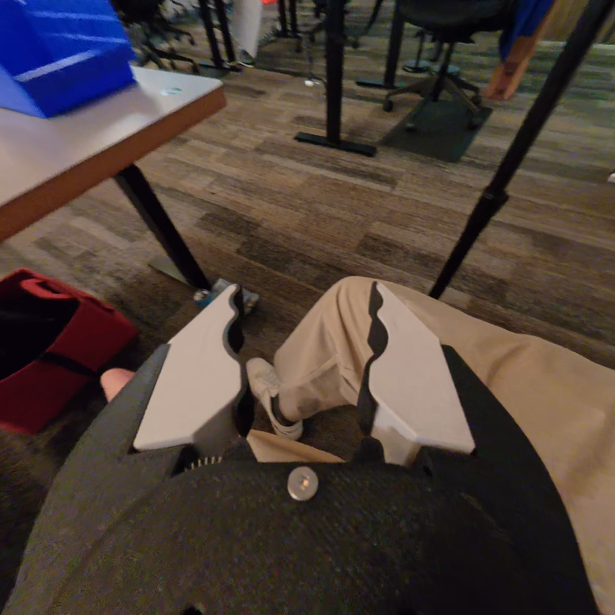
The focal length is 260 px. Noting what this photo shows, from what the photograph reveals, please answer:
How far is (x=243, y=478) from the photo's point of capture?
0.167 ft

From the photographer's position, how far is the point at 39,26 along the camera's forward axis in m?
0.52

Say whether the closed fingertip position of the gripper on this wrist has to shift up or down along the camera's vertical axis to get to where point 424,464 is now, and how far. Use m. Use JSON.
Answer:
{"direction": "down", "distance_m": 0.051}

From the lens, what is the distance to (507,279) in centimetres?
104.4

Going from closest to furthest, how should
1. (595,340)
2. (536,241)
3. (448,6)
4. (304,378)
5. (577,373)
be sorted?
1. (577,373)
2. (304,378)
3. (595,340)
4. (536,241)
5. (448,6)

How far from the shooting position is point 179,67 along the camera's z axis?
9.053 feet

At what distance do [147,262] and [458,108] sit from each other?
2.29 meters

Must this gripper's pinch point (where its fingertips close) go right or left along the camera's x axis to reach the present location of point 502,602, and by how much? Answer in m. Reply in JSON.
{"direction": "right", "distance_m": 0.028}

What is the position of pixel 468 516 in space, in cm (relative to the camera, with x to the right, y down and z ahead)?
(2.9, 3.7, 4.6)

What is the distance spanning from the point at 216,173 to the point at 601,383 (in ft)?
6.04

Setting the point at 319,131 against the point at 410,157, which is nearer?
the point at 410,157

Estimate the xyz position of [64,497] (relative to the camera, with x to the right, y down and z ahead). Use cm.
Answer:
(-4.8, 3.8, 5.1)

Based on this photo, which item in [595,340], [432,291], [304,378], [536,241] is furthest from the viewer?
[536,241]

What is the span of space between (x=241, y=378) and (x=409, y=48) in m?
3.88

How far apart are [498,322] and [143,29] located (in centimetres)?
407.1

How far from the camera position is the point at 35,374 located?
72.3cm

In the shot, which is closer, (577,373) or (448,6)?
(577,373)

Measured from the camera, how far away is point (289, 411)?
595 millimetres

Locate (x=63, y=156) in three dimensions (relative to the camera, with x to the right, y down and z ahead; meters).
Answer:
(-0.320, -0.198, 0.339)

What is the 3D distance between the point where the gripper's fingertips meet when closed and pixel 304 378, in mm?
329

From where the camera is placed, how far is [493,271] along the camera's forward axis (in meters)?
1.07

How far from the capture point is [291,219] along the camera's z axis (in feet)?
4.37

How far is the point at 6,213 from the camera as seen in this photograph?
0.957 ft

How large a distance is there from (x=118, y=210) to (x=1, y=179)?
54.78 inches

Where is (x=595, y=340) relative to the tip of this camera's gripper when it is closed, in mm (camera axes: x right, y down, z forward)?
(986, 128, 730)

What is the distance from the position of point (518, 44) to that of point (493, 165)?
37.08 inches

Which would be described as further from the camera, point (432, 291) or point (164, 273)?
point (164, 273)
